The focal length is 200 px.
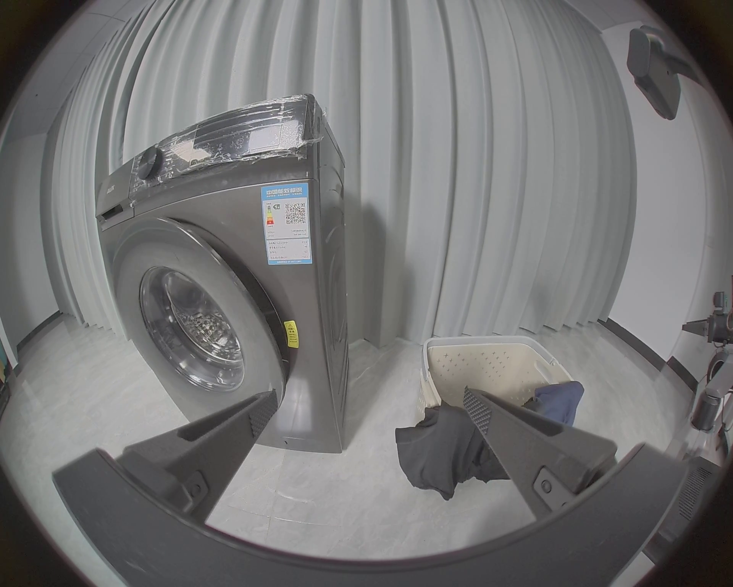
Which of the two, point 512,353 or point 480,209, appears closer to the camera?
point 512,353

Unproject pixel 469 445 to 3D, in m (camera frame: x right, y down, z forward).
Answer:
(0.192, 0.280, 0.285)

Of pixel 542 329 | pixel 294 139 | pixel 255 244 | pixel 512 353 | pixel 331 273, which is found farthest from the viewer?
pixel 542 329

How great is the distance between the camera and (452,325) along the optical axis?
0.988 metres

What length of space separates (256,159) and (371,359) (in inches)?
35.60

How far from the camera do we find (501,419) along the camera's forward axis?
0.064 metres

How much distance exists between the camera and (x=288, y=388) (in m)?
0.373

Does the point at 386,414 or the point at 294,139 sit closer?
the point at 294,139

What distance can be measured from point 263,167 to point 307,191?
6.8 cm

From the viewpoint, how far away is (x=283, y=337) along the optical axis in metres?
0.320

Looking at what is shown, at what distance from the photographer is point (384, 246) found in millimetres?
791

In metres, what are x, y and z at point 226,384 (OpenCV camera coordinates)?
(-0.321, 0.210, 0.375)

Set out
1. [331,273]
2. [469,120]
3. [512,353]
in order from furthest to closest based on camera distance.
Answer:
[469,120], [512,353], [331,273]

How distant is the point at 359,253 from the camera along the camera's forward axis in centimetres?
87.4

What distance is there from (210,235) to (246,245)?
2.70 inches

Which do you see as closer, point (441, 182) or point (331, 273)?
point (331, 273)

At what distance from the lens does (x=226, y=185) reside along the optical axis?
0.221m

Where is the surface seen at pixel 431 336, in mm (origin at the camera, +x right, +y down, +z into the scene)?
(353, 235, 1024)

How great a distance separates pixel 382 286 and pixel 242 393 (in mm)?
659

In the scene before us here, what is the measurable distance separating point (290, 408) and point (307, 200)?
429 millimetres

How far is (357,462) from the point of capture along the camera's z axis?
1.616 feet

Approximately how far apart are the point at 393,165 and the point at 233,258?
2.191 ft

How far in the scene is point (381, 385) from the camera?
0.791 metres
